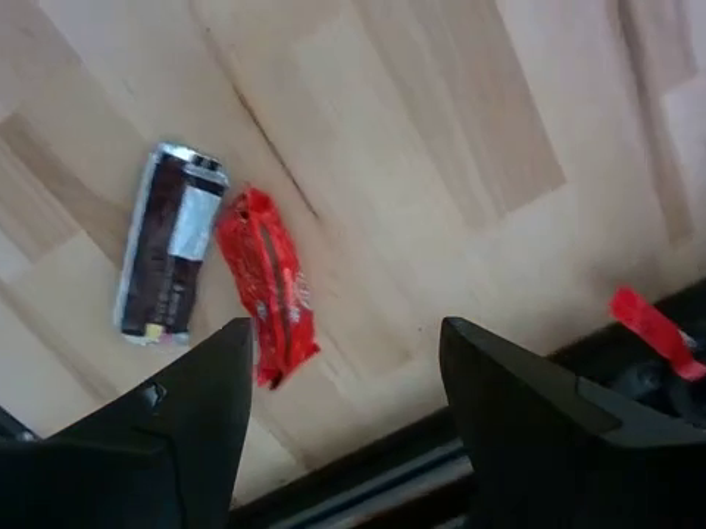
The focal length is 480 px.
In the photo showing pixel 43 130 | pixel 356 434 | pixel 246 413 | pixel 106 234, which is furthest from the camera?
pixel 356 434

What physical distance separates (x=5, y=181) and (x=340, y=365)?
165 mm

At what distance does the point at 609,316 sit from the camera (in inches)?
9.39

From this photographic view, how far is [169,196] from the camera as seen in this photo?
0.576 feet

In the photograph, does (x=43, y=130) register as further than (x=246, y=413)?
Yes

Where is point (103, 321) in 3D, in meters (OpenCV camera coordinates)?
(-0.114, 0.026, 0.209)

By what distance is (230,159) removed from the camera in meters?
0.18

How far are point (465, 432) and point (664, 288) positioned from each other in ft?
0.61

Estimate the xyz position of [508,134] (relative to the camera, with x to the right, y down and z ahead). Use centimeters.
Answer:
(6.0, -5.1, 19.3)

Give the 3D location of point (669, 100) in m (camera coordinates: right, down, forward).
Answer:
(0.122, -0.064, 0.195)

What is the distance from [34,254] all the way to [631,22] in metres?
0.25

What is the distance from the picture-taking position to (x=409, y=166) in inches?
7.63

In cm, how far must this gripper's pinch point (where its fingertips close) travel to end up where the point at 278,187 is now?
10.0

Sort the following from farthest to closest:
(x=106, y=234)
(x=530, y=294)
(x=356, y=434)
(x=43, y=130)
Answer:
(x=356, y=434) > (x=530, y=294) > (x=106, y=234) > (x=43, y=130)

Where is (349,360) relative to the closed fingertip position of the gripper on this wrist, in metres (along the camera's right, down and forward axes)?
(-0.003, 0.029, 0.124)

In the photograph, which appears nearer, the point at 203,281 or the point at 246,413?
the point at 246,413

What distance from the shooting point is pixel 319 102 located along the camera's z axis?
0.18 metres

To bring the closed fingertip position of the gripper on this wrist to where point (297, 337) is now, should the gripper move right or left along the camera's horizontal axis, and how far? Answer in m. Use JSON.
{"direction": "left", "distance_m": 0.024}

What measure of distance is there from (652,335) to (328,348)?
14.2 cm

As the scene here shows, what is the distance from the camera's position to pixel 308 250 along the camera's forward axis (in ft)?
0.67

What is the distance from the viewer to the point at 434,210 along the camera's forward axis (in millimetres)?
204

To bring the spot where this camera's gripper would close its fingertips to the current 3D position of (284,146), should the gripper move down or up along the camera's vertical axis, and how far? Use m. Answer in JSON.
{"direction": "up", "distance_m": 0.064}

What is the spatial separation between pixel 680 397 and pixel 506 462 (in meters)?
0.19

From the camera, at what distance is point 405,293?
22.0 centimetres

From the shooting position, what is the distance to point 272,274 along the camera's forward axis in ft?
0.61

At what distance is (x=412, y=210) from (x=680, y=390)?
0.488ft

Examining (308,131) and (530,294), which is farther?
(530,294)
